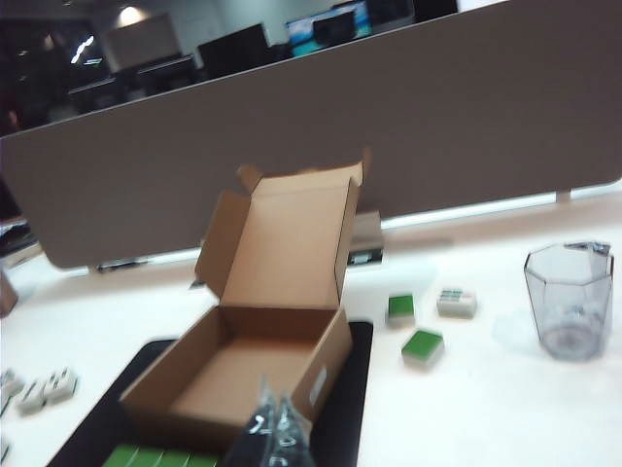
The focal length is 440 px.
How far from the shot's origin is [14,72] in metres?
3.472

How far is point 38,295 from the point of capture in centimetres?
100.4

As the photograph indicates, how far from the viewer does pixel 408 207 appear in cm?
81.6

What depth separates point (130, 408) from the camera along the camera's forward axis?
0.496 metres

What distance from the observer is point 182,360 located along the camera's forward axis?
565 millimetres

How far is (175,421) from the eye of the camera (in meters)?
0.451

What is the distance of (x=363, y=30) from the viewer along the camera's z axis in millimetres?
3387

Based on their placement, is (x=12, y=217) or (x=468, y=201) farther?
(x=12, y=217)

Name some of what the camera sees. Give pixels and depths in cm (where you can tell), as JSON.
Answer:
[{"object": "box", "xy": [174, 388], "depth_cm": 55.5}, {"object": "green tiles", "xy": [155, 457]}, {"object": "clear plastic cup", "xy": [570, 301]}]

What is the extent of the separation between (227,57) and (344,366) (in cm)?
236.6

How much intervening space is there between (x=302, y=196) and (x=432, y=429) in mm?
342

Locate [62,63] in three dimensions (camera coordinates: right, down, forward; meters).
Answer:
(-2.179, -1.444, 3.806)

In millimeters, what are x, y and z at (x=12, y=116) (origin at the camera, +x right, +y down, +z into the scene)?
(-2336, -889, 3396)

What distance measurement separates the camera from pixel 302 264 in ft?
1.895

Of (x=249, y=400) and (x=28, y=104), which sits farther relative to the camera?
(x=28, y=104)

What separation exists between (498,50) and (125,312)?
76.4 cm

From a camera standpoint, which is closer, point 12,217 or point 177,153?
point 177,153

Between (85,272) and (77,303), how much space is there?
0.172 metres
